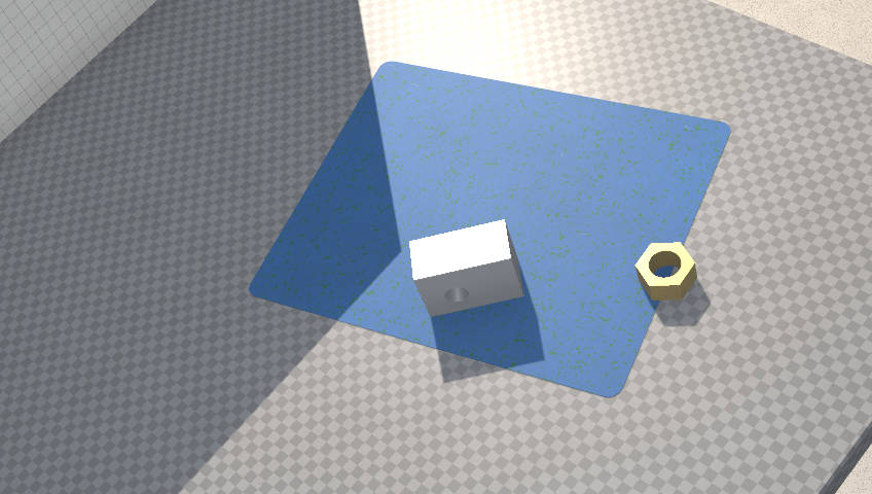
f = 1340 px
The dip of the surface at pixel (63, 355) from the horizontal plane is 0°.
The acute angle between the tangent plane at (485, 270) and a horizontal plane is 89°.
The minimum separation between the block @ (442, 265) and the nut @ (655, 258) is 89mm.
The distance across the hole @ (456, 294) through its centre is 19mm.
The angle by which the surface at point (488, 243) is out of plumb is 90°.
